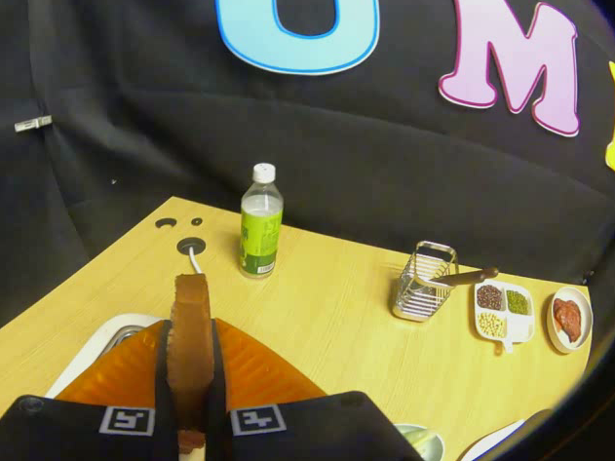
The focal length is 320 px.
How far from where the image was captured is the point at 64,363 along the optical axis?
0.294 meters

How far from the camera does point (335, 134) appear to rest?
0.571 metres

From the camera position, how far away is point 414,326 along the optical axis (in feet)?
1.557

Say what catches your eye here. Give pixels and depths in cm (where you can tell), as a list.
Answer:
- wire holder (425, 287)
- toaster (107, 335): 20.7 cm
- clear plastic bottle (261, 223)

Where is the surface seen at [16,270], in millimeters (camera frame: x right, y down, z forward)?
(-708, 147, 553)

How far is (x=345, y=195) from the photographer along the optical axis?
2.113 ft

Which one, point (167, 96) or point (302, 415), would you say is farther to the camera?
point (167, 96)

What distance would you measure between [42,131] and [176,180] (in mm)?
382

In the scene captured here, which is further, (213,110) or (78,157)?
(78,157)

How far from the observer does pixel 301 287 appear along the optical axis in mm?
524

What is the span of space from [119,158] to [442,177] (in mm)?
741

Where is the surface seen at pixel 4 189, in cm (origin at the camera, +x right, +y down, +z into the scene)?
(-67.5, -9.2, 47.8)

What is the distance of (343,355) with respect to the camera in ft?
1.353

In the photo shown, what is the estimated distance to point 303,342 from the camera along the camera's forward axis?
42.3 cm

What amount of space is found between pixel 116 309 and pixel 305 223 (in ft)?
1.425

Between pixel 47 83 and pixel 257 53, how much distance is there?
522 millimetres

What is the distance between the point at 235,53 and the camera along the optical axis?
0.494 metres
